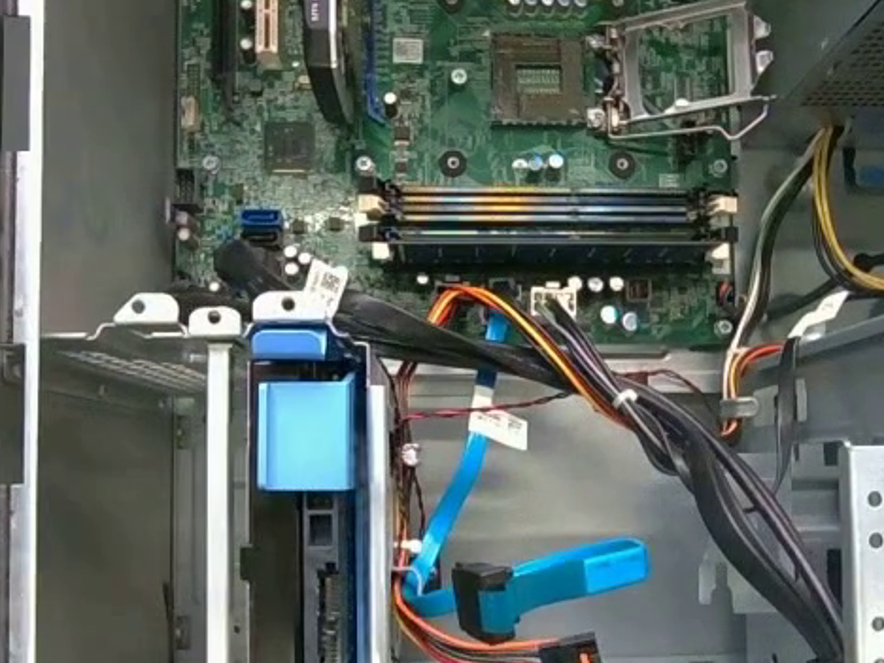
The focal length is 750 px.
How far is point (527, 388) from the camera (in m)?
0.318
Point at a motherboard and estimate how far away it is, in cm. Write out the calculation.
Position in the image: (395, 125)
Endpoints: (178, 158), (731, 158)
Size in the image = 731 − 178 = 553 px
True size ≈ 24.3 cm
Depth = focal length × true size / size in the image = 750 × 24.3 / 553 = 33.0 cm
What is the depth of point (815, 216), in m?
0.315
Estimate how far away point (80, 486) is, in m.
0.241
